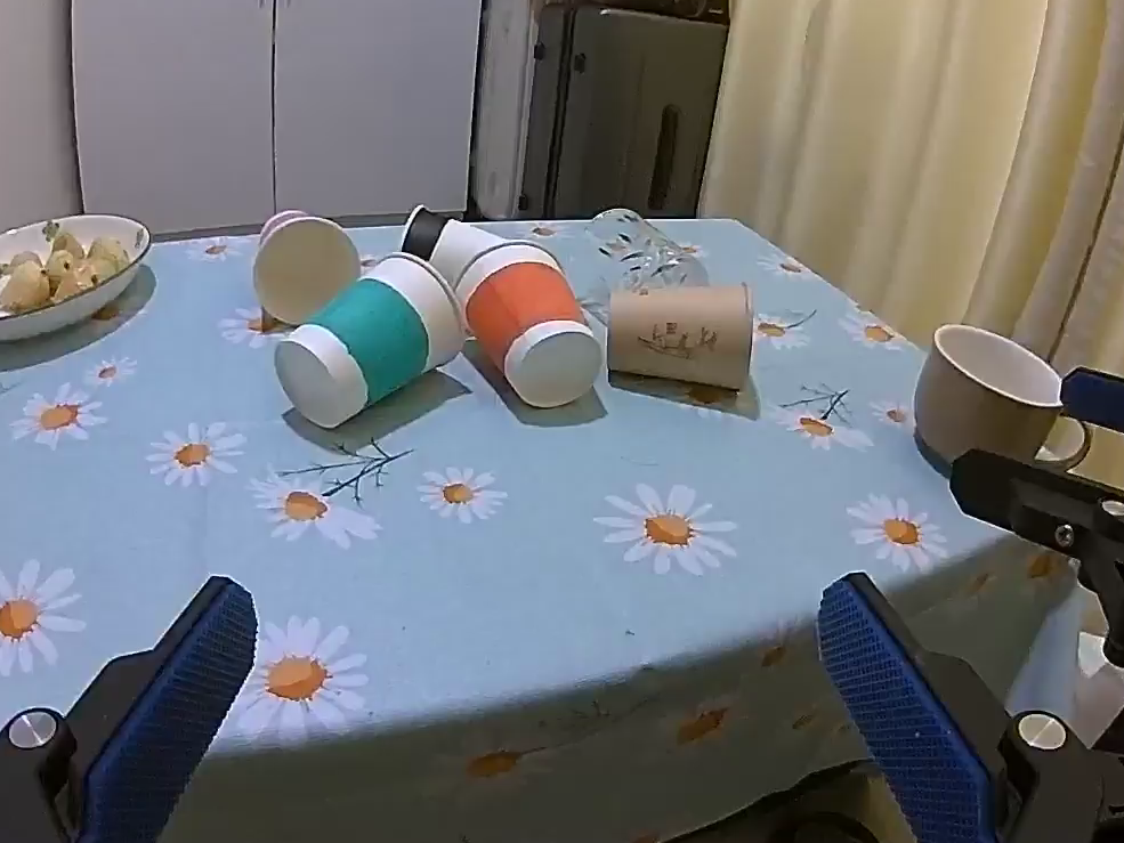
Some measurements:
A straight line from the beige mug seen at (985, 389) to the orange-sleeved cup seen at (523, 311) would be 0.274m long.
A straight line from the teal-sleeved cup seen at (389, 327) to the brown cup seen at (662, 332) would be 0.161m long.
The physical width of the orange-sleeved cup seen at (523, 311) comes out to 0.060m.
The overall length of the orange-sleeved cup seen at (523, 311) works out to 0.106m.
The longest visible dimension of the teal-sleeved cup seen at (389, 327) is 0.107m.
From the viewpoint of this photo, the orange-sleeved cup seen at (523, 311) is 0.397m away.
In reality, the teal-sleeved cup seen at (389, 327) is 0.061m wide.
